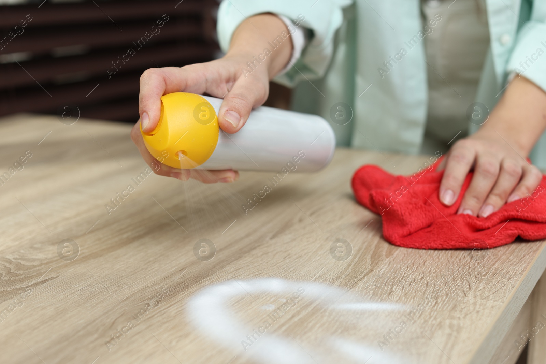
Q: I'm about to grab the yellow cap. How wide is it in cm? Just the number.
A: 6.0
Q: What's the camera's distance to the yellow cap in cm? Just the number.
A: 51.7
